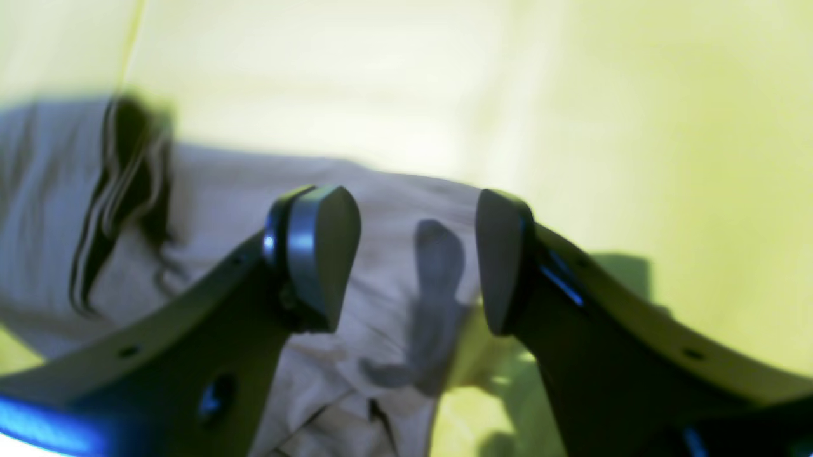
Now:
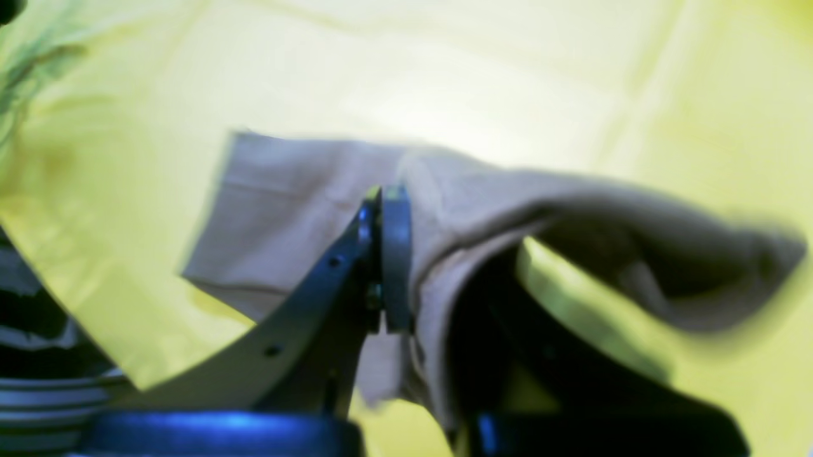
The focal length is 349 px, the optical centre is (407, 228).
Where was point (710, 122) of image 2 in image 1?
out of view
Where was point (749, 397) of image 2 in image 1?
[754, 316]
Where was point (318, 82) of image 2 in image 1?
[113, 34]
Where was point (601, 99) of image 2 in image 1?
out of view
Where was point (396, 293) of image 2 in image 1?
on the gripper
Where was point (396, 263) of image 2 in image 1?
moved
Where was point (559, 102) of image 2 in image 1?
out of view
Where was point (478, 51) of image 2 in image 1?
out of view
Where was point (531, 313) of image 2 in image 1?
on the gripper
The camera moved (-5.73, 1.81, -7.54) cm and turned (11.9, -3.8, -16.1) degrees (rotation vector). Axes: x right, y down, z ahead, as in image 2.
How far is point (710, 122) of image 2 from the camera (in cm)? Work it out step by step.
In image 1: out of view, so can't triangulate
Depth by eye ≈ 27.2 cm
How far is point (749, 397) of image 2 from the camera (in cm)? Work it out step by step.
In image 1: (754, 316)
Lens distortion: small
With the camera's turn undone = (754, 316) rotated by (-11.9, 3.8, 16.1) degrees = (791, 528)
Shift in y = 528 - 397 = 131 px
Pixels from centre = 528 - 228 = 300 px
Depth = (focal length · move down - pixels from centre · move ahead) / shift = (349 · 1.81 - 300 · (-7.54)) / 131 = (631.69 - (-2262)) / 131 = 2893.69 / 131 = 22.1 cm
